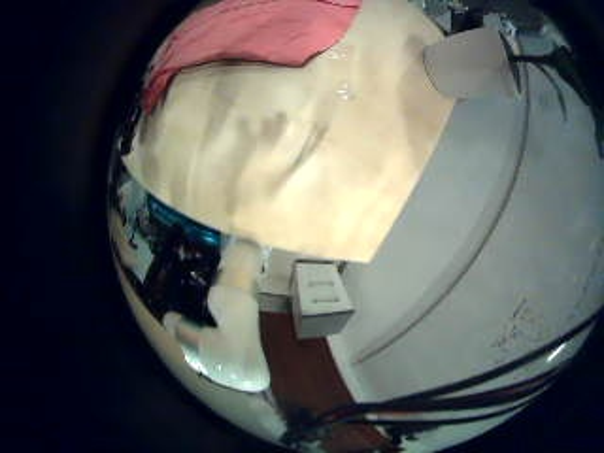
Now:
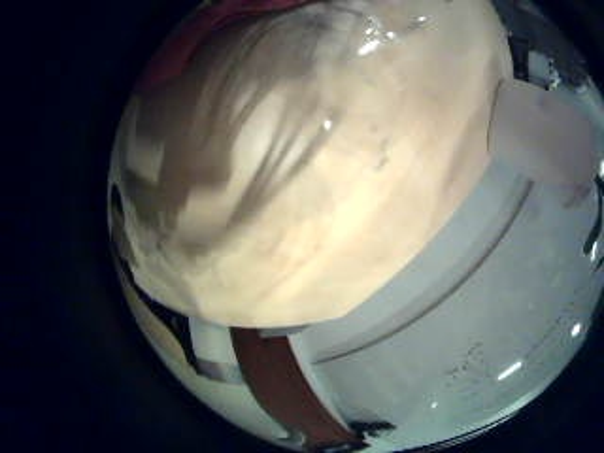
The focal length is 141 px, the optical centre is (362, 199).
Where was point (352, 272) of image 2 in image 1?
[357, 176]
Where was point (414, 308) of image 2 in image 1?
[447, 277]
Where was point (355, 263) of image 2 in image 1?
[357, 165]
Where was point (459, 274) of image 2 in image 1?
[483, 230]
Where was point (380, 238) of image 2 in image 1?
[368, 145]
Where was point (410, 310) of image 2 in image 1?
[444, 280]
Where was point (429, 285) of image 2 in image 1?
[457, 249]
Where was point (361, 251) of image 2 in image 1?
[358, 153]
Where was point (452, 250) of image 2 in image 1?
[470, 208]
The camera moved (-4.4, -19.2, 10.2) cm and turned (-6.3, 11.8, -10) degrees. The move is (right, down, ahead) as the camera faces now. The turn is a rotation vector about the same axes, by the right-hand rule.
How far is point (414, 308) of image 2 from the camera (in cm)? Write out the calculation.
Match in image 1: (447, 277)
Lens distortion: too large to triangulate
Depth by eye ≈ 60.1 cm
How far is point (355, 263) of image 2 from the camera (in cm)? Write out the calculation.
Match in image 1: (357, 165)
Lens distortion: small
Without the rotation = (357, 165) rotated by (6.3, -11.8, 10) degrees = (335, 144)
Disparity in y = 144 - 263 = -119 px
Pixels from centre = 144 - 199 = -55 px
Depth = (focal length × move down - pixels from centre × move ahead) / disparity = (141 × (-19.2) - (-55) × 10.2) / (-119) = (-2707.2 - (-561)) / (-119) = -2146.2 / (-119) = 18.0 cm
